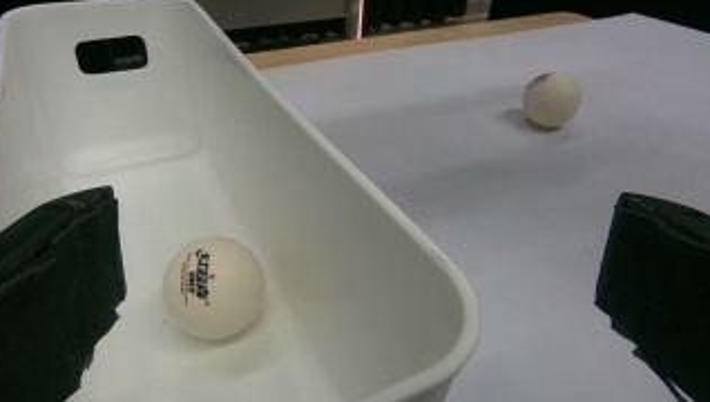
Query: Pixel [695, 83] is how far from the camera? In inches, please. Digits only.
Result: 18.6
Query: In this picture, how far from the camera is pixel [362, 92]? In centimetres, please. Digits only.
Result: 41.6
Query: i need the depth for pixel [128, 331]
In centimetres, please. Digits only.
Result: 20.1
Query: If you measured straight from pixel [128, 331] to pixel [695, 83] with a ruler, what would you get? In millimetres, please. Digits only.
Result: 520
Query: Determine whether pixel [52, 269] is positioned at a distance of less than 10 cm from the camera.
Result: Yes.
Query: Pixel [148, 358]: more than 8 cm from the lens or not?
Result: Yes.
